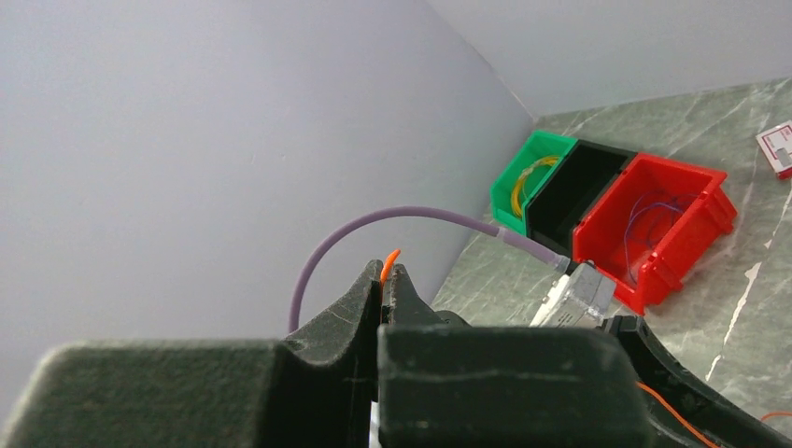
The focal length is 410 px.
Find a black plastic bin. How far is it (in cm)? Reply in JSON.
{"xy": [589, 168], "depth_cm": 66.5}
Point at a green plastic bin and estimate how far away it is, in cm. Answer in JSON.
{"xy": [545, 144], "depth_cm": 74.4}
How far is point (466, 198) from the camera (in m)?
0.90
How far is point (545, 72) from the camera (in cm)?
80.2
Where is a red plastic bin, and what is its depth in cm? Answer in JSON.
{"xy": [653, 175], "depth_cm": 54.3}
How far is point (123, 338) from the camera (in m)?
0.63
